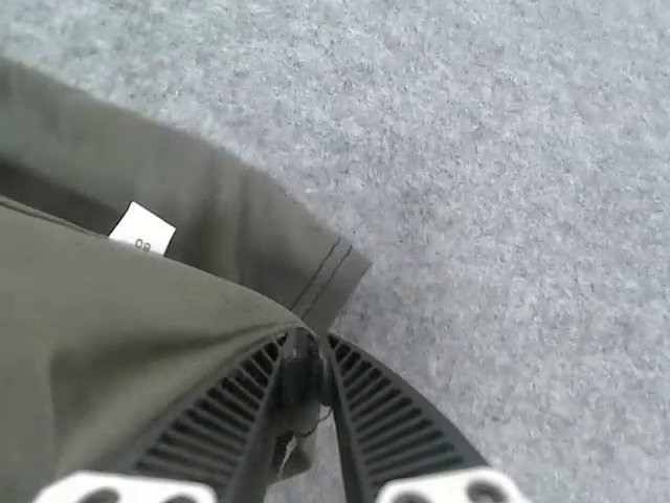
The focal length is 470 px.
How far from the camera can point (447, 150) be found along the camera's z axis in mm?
255

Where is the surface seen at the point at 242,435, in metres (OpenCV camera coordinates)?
(-0.019, 0.034, 0.088)

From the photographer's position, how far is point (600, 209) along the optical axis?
0.289m

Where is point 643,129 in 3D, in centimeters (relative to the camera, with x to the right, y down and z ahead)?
(20.1, -8.2, 31.8)

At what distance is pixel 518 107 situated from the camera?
0.283 meters

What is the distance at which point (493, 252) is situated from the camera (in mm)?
258

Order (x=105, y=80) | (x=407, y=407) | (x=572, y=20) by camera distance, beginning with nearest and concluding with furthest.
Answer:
1. (x=407, y=407)
2. (x=105, y=80)
3. (x=572, y=20)

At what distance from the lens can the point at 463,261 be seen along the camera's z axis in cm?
25.2

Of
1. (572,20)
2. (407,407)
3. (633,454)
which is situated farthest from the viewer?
(572,20)

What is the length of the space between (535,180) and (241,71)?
173 millimetres

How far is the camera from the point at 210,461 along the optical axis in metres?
0.082

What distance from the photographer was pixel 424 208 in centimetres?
24.6

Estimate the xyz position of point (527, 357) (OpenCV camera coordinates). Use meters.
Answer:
(0.098, 0.057, 0.255)

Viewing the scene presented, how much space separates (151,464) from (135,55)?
203 mm

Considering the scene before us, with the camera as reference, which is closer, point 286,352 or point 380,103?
point 286,352

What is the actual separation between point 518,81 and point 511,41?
0.028 meters

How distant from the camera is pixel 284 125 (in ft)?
0.779

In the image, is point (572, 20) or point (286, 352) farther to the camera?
point (572, 20)

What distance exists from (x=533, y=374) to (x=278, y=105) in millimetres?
195

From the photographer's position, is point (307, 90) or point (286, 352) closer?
point (286, 352)

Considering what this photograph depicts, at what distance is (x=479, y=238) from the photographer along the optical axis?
25.6 cm

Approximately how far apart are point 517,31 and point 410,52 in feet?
0.273

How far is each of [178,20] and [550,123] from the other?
8.57 inches
